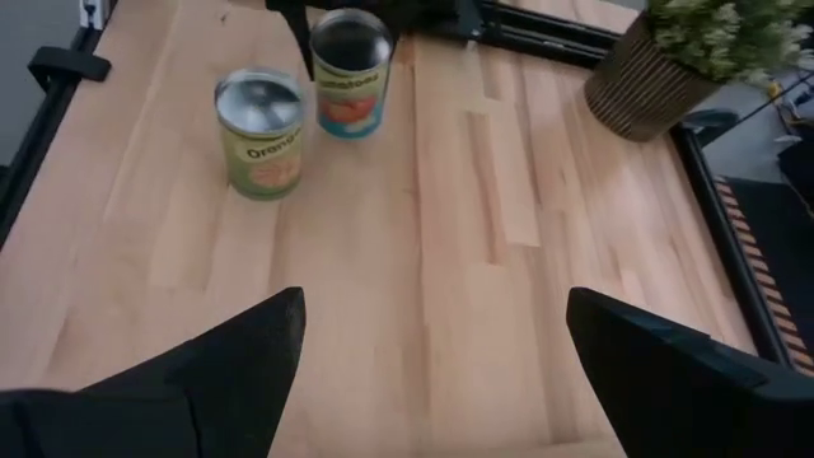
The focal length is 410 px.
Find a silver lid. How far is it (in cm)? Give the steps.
Location: (258, 97)
Endpoints: (215, 101), (302, 101)
Size in pixels = 302 - 215 = 87 px
Physical size ≈ 6.3 cm
Depth = focal length × physical size / size in pixels = 410 × 6.3 / 87 = 29.7 cm
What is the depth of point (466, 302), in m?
0.389
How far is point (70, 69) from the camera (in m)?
0.382
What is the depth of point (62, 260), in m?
0.315
